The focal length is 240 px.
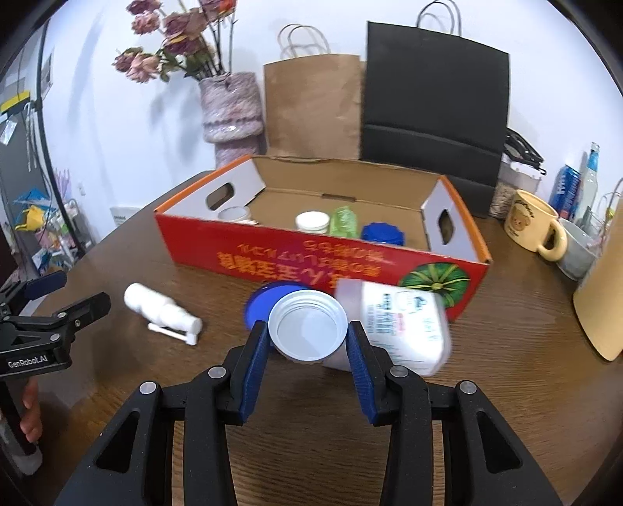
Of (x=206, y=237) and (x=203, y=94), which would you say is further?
(x=203, y=94)

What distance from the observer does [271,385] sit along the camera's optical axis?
153mm

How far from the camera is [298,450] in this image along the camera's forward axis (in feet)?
0.379

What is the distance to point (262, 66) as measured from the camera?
15.41 inches

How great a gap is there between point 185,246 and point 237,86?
1.119ft

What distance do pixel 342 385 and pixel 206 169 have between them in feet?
2.169

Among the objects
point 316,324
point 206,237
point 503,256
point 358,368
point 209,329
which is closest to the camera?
point 358,368

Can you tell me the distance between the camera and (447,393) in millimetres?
65

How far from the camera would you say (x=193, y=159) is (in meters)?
0.598

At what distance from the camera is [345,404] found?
14.0 centimetres

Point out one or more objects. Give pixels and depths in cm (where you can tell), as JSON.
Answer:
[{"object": "blue lid", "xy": [259, 302], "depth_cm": 19.5}, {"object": "white screw cap", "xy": [308, 325], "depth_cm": 11.8}, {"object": "yellow mug", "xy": [534, 226]}, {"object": "red cardboard box", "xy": [312, 261], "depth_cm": 19.1}, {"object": "white labelled jar", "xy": [401, 323], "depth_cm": 14.2}, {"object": "bowl", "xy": [576, 249]}]

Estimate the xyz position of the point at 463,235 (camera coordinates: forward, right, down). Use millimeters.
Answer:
(196, 151, -27)

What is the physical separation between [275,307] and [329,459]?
0.103 metres

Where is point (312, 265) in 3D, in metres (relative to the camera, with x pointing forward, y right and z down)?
(0.194, 0.003, 0.001)

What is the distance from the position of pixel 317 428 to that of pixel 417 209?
1.122 feet

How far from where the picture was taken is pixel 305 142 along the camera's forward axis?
42.4 centimetres

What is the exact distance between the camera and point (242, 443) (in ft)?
0.386

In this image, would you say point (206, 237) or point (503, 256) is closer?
point (206, 237)
